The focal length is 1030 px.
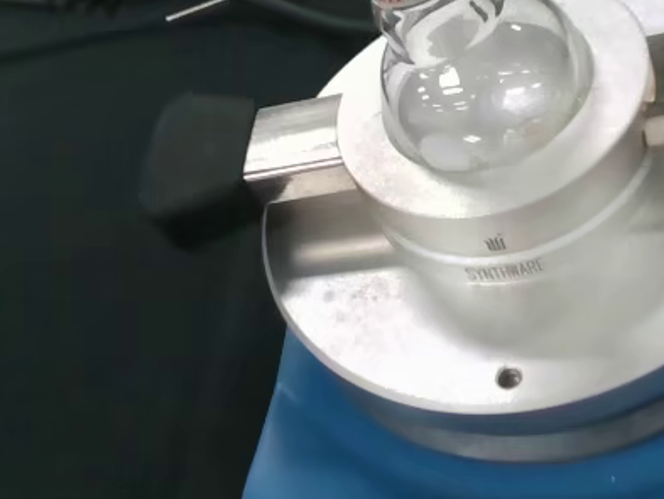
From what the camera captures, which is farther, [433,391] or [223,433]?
[223,433]

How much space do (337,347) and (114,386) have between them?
0.14 meters

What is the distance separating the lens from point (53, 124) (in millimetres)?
493

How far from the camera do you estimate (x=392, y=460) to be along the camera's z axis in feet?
0.92

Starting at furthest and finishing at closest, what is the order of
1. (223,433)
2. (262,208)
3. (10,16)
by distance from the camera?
1. (10,16)
2. (223,433)
3. (262,208)

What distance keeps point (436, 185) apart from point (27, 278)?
0.25 metres

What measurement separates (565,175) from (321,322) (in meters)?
0.08

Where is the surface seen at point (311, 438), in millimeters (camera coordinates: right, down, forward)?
(-6, 53, 293)

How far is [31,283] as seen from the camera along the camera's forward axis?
43.7 centimetres

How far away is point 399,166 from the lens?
9.80 inches

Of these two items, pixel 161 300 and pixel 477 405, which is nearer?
pixel 477 405

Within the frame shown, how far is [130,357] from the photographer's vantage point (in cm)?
39.5

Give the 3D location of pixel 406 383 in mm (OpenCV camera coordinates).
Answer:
(19, 33, 258)

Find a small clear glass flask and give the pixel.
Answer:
(477, 68)

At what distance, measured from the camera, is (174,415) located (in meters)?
0.37

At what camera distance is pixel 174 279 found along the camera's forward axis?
409mm

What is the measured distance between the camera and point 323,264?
0.29 meters

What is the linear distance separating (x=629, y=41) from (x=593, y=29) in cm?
1.0
